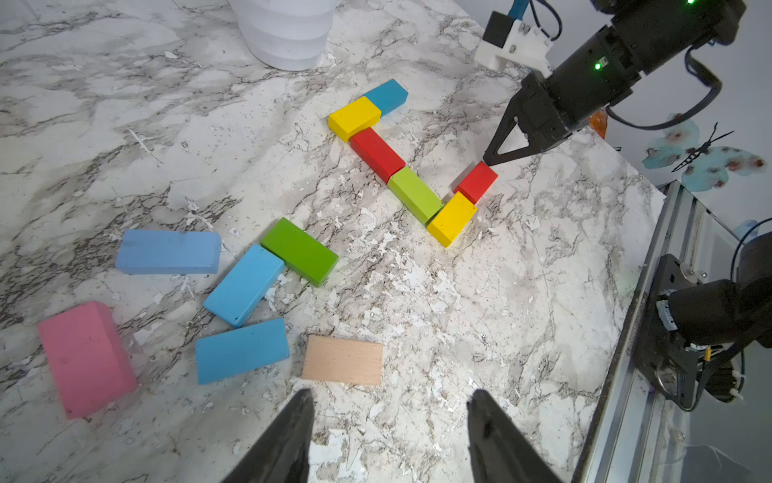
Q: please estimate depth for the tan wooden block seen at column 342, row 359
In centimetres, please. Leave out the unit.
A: 20.8
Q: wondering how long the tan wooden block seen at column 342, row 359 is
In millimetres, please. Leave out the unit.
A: 59
